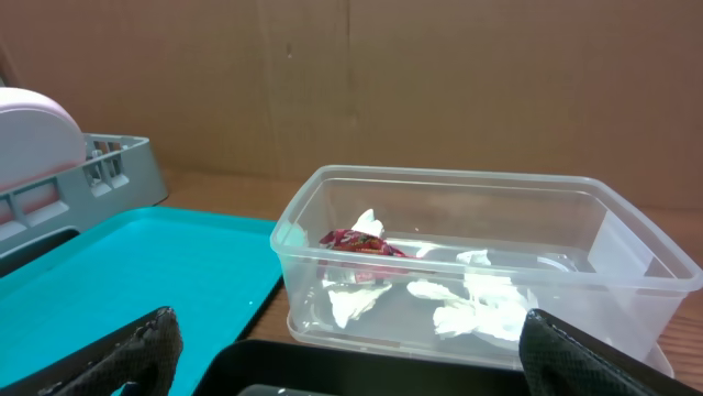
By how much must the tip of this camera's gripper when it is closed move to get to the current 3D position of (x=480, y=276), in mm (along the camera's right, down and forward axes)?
(93, 22, 156)

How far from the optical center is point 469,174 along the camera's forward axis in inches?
16.10

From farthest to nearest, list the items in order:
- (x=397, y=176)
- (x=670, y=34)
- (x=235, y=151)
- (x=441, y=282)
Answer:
(x=235, y=151) > (x=670, y=34) > (x=397, y=176) > (x=441, y=282)

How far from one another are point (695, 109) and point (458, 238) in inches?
14.72

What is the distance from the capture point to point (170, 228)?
52.3cm

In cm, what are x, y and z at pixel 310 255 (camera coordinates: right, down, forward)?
(-2.9, 4.5, 27.3)

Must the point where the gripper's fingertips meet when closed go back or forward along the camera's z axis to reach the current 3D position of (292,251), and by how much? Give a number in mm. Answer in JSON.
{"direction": "forward", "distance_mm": 184}

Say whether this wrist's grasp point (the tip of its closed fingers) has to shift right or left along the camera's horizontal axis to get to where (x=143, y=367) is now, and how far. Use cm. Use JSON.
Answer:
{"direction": "left", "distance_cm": 4.6}

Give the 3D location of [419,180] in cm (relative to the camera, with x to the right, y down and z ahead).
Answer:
(8.3, -1.8, 41.9)

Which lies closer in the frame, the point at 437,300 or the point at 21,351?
the point at 437,300

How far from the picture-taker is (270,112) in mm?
636

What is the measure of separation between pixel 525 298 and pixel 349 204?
23.6cm

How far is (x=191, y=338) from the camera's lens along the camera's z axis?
13.11 inches

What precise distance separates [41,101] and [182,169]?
13.35 inches

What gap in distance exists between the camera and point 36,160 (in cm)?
42.6

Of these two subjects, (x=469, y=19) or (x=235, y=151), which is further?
(x=235, y=151)

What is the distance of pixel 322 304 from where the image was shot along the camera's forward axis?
311 mm

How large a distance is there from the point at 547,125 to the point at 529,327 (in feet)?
1.731

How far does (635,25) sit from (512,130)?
0.624 ft

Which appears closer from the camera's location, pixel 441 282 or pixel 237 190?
pixel 441 282

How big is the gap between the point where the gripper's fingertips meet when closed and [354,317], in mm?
228

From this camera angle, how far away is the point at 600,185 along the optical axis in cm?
37.0

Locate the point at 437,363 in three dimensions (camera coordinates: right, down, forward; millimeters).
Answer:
(64, 119, 252)

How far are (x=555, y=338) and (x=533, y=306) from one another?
0.214 metres

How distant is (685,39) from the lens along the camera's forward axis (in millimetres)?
450

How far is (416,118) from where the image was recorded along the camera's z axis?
57.6 cm

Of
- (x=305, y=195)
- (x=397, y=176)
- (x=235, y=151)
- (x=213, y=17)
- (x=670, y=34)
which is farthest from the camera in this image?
(x=235, y=151)
